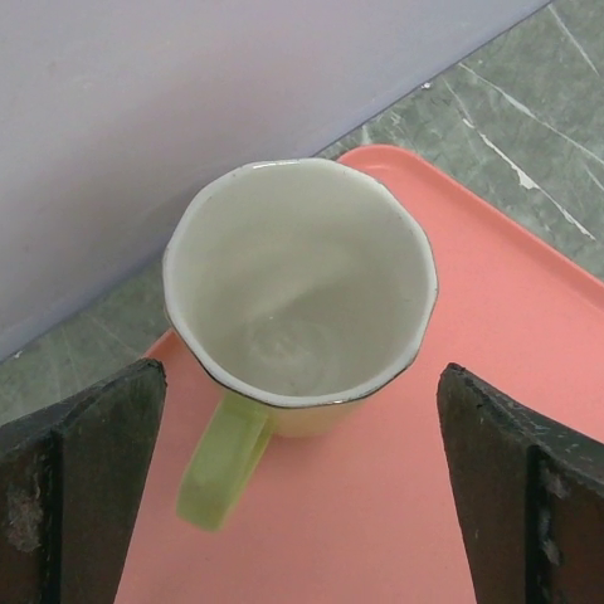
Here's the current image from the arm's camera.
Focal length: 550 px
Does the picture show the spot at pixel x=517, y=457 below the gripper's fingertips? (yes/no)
yes
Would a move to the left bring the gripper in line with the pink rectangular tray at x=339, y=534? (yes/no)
no
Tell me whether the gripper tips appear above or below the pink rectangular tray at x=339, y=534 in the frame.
above
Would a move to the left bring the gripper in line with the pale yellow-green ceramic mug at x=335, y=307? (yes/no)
no
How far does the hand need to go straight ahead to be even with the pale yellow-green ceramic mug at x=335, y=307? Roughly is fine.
0.07m
